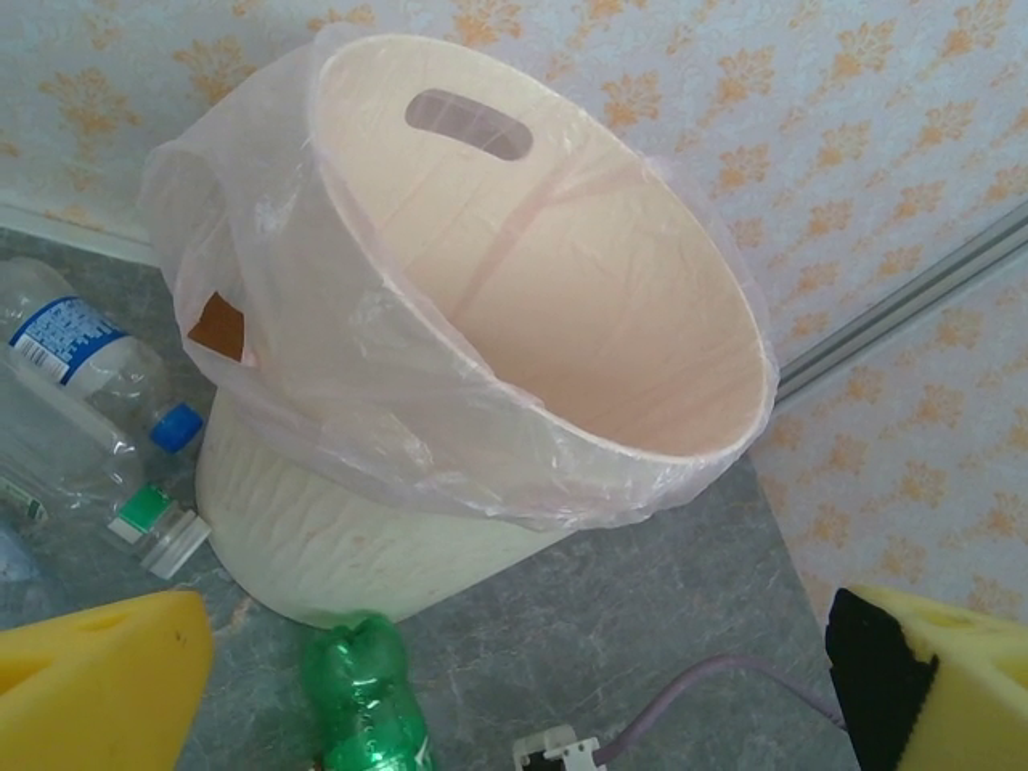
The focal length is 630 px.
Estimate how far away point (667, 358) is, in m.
0.403
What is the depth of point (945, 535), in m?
0.710
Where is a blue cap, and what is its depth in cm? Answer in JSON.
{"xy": [180, 424], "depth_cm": 41.3}
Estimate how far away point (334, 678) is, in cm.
38.4
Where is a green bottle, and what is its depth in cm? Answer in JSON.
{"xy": [355, 665], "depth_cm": 38.3}
